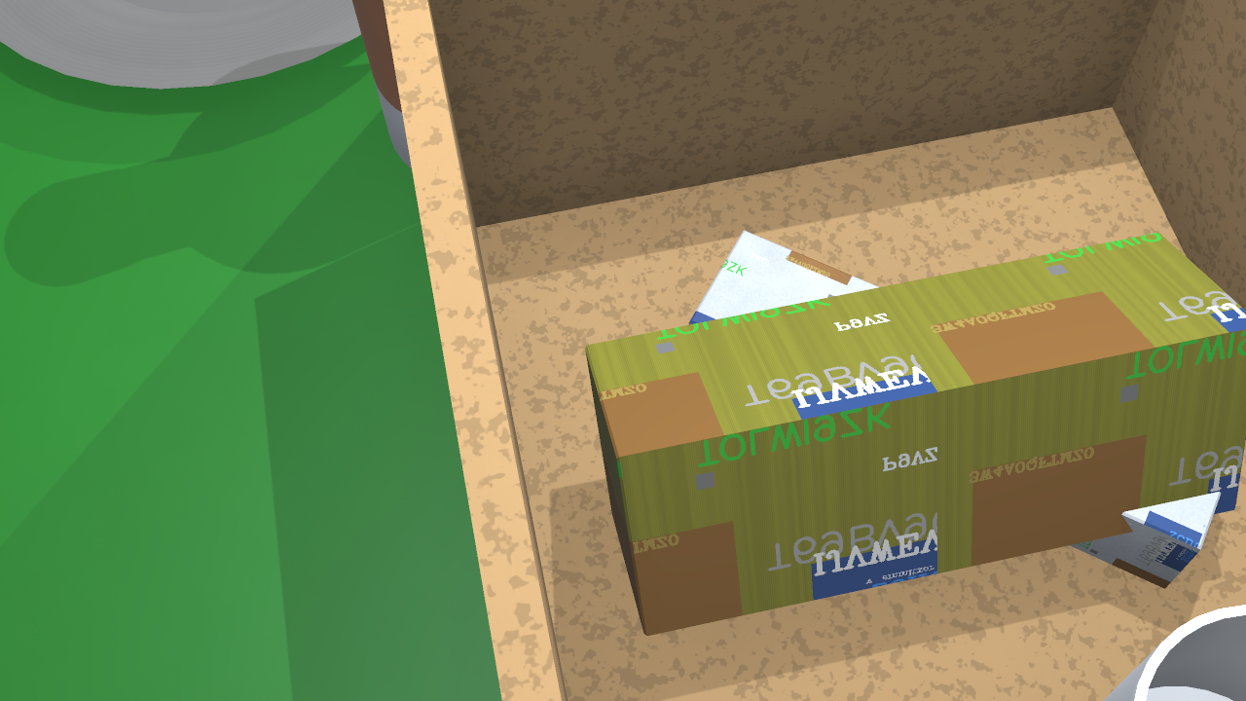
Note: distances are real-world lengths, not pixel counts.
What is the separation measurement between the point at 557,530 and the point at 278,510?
0.104 m

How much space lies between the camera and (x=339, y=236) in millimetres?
572

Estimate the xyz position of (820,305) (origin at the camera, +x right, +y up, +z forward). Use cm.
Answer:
(6.7, 1.5, 46.9)

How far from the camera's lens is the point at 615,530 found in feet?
1.648

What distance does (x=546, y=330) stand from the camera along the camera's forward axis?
54.4 centimetres

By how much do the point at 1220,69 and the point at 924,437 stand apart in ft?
0.632

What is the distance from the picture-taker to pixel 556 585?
0.492m

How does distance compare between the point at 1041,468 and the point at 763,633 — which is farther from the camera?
the point at 763,633

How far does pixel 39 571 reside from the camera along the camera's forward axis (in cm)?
50.3

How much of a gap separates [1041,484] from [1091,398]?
0.111 feet

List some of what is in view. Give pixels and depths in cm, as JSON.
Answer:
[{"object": "box", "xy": [916, 427], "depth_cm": 42.5}]

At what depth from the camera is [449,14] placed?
462 mm

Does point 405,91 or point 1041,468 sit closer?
point 405,91

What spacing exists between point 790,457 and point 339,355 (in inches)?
8.08

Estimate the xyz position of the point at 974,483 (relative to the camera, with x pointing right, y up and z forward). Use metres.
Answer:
(0.112, -0.042, 0.441)

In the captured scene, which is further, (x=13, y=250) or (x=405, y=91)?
(x=13, y=250)

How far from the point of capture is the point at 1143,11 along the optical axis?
0.539 m

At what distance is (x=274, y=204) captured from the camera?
58.1 cm
